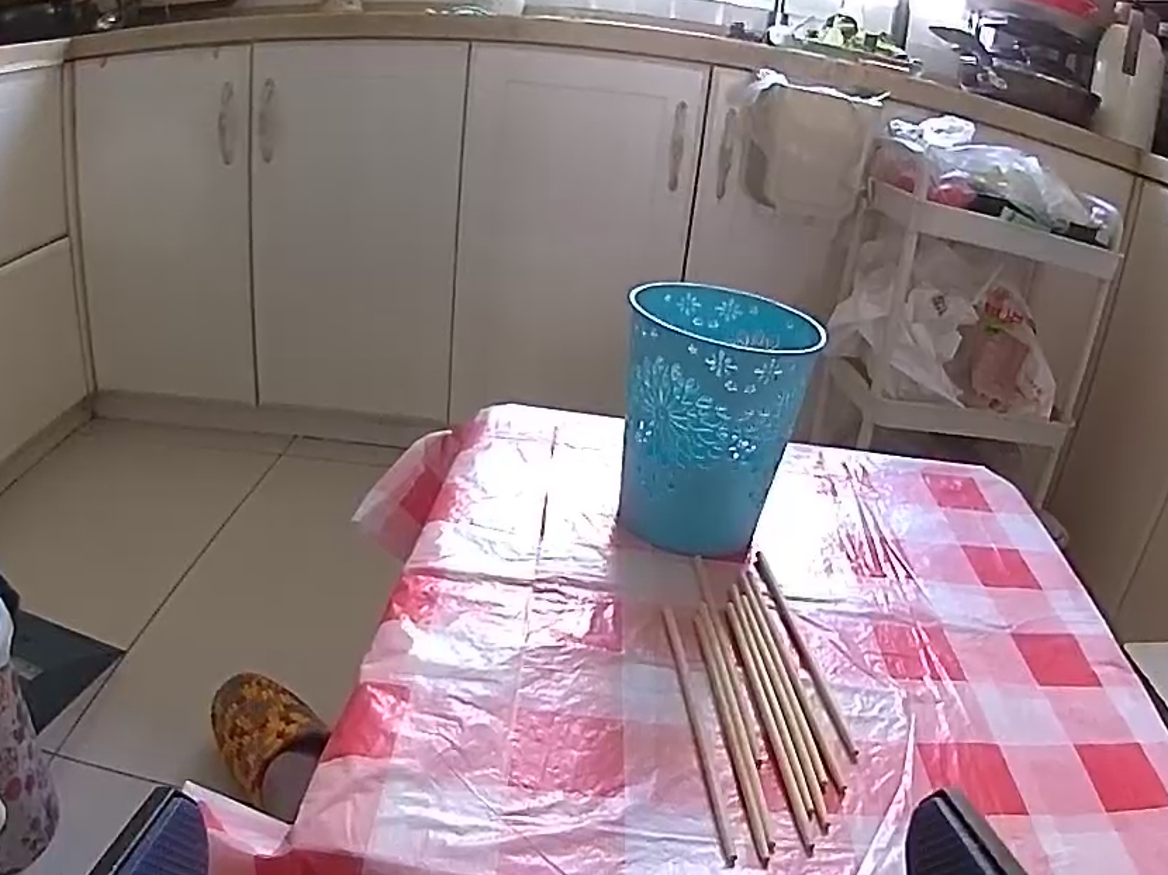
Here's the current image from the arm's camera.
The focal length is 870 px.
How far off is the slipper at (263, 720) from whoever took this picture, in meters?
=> Approximately 0.902 meters.
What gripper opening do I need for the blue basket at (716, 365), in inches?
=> Approximately 4.2 inches.
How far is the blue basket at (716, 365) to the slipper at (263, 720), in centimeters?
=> Approximately 64.6 centimeters.
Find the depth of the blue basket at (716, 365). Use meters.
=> Approximately 0.503 meters.
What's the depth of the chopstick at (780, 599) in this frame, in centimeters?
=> Approximately 54.9 centimeters.
